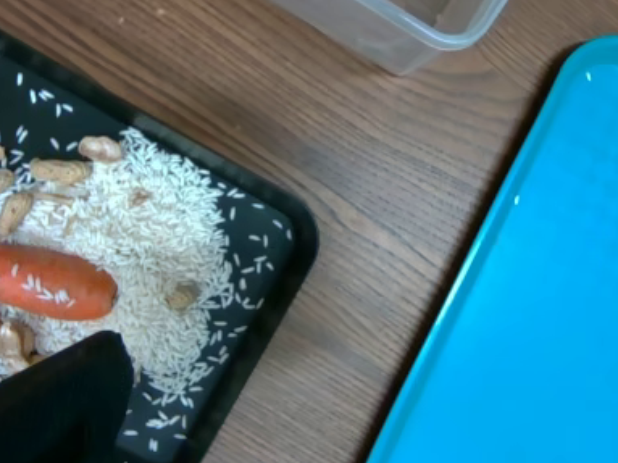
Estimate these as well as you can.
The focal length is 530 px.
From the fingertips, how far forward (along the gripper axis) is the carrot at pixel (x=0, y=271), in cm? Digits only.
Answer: 13.3
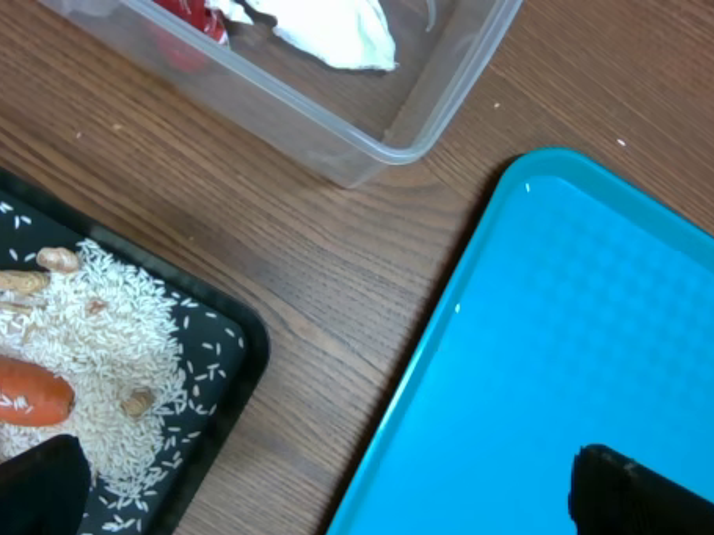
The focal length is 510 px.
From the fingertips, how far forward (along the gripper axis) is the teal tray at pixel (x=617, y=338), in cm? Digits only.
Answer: 22.8
